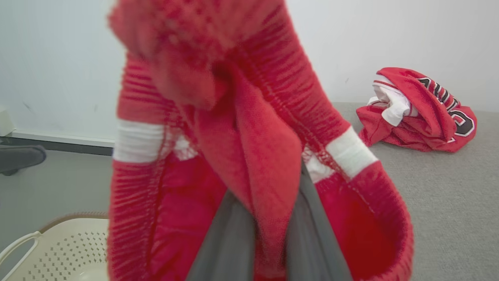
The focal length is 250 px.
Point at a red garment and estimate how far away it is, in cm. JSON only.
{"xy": [438, 126], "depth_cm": 34.0}
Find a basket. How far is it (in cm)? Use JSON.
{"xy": [64, 257], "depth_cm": 50.0}
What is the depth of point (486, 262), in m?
0.23
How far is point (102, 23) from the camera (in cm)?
67.0
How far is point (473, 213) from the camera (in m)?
0.28
